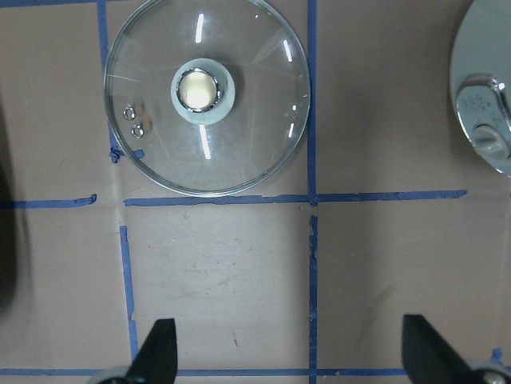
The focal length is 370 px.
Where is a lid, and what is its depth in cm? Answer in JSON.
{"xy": [239, 144], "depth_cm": 44.4}
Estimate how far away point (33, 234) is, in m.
0.474
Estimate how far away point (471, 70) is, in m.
0.354
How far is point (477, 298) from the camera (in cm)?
46.9
